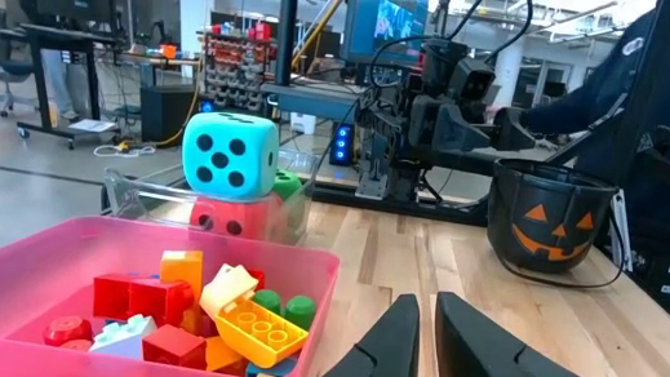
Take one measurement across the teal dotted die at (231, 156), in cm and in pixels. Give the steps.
Physical size ≈ 9.4 cm
Edge pixels: (183, 152), (277, 160)
Size in pixels = √((277 - 183)² + (160 - 152)²) = 94 px
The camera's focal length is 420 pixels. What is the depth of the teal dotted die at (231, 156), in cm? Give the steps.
Depth = focal length × physical size / size in pixels = 420 × 9.4 / 94 = 42.0 cm
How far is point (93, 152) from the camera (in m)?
4.086
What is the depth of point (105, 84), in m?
4.661
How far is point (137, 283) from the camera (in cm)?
30.2
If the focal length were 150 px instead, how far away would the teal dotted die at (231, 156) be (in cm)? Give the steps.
Depth = focal length × physical size / size in pixels = 150 × 9.4 / 94 = 15.0 cm
